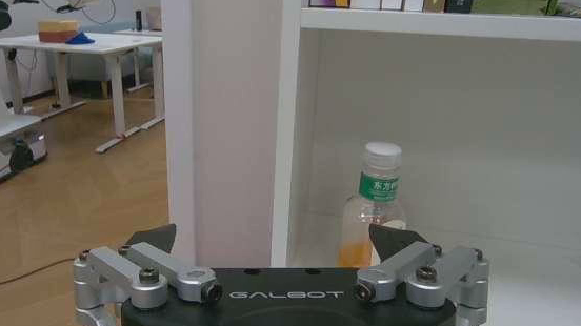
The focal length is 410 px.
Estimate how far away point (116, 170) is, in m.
2.633
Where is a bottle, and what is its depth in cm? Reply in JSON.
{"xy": [375, 205], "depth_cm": 45.3}
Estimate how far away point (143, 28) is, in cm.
452.1
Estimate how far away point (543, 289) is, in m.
0.547
